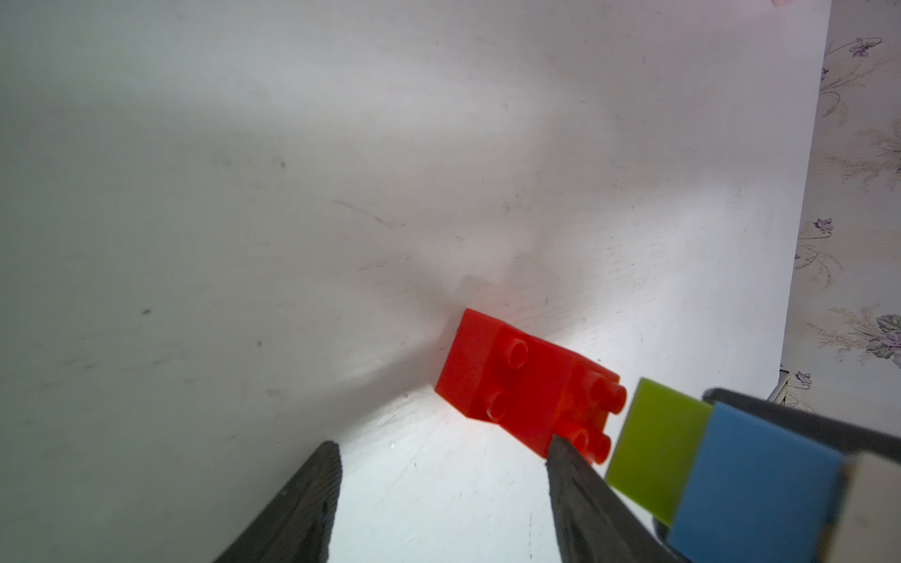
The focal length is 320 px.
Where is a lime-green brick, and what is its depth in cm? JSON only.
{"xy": [664, 425], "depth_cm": 9.5}
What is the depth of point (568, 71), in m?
0.128
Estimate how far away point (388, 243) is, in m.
0.095
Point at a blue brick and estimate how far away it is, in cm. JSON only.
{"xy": [765, 479], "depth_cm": 8.1}
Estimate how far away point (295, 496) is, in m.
0.071
